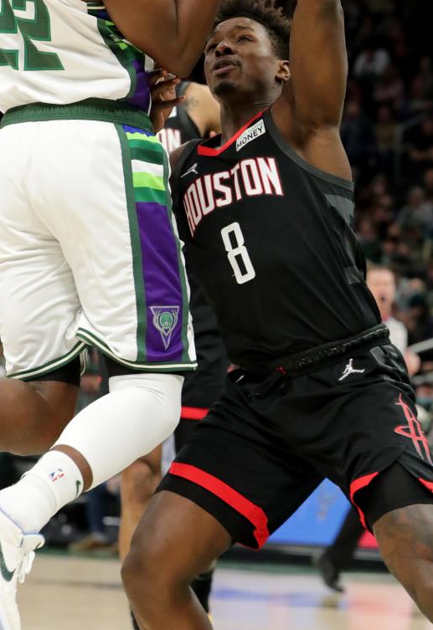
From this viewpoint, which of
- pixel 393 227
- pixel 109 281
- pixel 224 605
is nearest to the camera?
pixel 109 281

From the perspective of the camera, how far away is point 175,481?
4485mm

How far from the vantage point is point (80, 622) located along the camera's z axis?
8980 mm

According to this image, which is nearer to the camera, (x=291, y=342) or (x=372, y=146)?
(x=291, y=342)

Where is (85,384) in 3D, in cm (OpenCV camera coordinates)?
(-118, 62, 1545)

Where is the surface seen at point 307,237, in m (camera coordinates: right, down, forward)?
(0.24, -0.20, 4.44)

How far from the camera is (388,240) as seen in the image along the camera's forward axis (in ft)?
64.9

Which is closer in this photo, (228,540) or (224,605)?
(228,540)

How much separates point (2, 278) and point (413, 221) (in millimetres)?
15930

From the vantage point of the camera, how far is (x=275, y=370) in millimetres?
4468

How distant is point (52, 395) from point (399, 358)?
0.93 m

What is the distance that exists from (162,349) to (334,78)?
0.83 meters

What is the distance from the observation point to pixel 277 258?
4439 mm

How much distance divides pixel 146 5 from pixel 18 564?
133cm

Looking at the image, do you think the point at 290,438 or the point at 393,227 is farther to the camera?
the point at 393,227

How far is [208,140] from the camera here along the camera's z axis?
15.5ft

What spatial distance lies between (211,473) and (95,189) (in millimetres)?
830

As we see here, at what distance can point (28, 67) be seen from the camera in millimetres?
4192

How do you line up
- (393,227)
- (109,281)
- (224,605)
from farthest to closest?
(393,227) > (224,605) > (109,281)

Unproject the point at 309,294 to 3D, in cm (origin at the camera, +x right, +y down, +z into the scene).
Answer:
(24, -5, 442)

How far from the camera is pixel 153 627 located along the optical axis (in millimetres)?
4433

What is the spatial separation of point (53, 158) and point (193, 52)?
43 cm

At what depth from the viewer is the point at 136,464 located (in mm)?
6199
